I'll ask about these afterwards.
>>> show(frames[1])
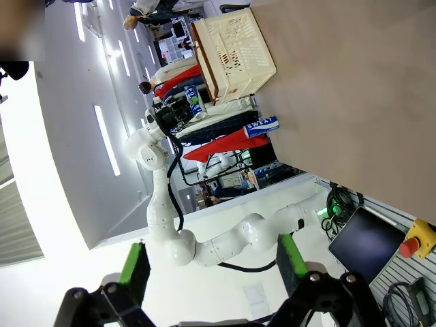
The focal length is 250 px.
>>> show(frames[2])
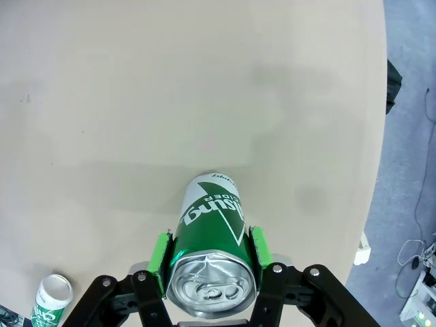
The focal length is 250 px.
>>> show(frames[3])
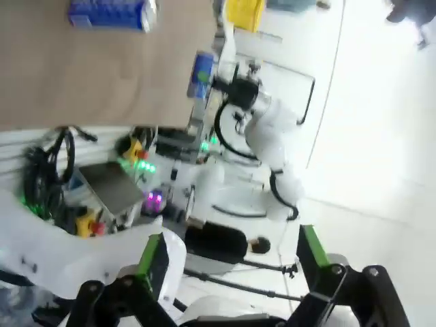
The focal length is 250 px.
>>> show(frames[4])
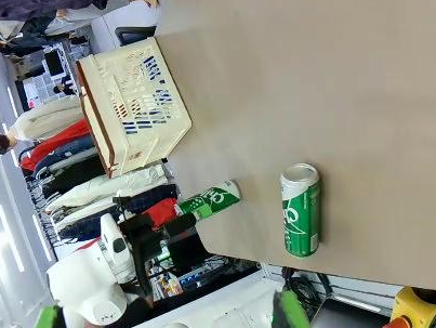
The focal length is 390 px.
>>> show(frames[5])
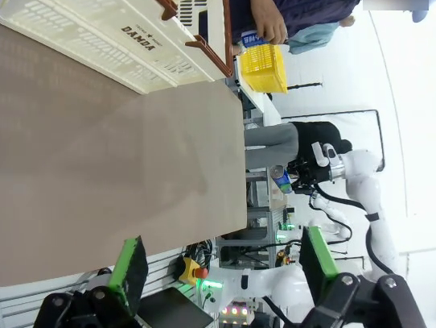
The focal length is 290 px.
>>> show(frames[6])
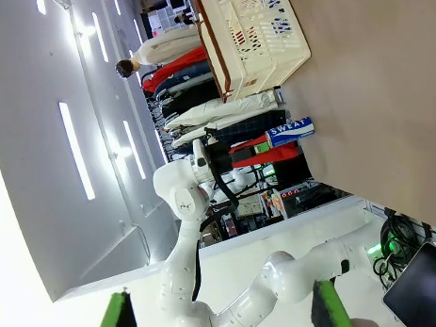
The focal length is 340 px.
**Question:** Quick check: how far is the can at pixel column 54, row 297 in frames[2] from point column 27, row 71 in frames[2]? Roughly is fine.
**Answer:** The distance is about 29 cm.

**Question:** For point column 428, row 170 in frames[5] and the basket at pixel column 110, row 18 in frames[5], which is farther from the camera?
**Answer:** Farther: point column 428, row 170 in frames[5]

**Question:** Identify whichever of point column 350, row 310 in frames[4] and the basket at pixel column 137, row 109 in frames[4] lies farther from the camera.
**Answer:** Probably the basket at pixel column 137, row 109 in frames[4].

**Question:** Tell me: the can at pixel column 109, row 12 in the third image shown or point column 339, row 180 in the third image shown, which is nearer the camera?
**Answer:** The can at pixel column 109, row 12 in the third image shown is nearer the lens.

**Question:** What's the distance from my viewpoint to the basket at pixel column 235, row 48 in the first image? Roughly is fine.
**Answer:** About 70 cm from the camera.

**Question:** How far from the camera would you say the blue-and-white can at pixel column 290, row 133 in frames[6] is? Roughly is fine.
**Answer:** Roughly 92 cm.

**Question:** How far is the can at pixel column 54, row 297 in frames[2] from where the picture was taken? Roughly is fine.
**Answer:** It's 24 cm away.

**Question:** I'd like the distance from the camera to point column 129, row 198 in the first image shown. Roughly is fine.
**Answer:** Close to 368 cm.

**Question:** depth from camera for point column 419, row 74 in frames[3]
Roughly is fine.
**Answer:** Maybe 399 cm.

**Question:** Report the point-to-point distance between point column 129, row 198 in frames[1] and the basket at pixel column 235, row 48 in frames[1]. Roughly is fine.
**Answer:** That's roughly 342 cm.

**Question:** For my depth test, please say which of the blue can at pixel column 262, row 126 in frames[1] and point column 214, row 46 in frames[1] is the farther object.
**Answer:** The blue can at pixel column 262, row 126 in frames[1] lies farther out.

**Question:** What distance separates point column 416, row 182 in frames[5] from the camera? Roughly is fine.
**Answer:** I'd say 392 cm.

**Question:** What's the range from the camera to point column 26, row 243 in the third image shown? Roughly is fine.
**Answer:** It's roughly 30 cm from the lens.

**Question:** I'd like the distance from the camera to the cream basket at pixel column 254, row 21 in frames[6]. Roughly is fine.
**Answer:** Maybe 72 cm.

